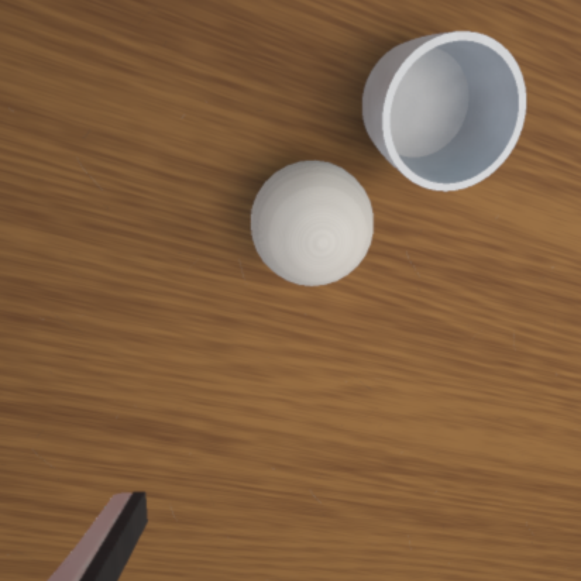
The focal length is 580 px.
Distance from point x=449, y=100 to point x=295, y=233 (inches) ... 4.9 in
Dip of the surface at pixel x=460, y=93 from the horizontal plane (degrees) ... 1 degree
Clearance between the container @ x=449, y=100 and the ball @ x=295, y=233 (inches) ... 0.7 in
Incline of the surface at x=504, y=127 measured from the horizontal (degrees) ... 89 degrees
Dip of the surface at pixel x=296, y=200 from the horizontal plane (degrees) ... 43 degrees
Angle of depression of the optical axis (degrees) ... 66 degrees
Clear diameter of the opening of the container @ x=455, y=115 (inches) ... 2.5 in
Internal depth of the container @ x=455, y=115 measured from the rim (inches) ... 2.2 in
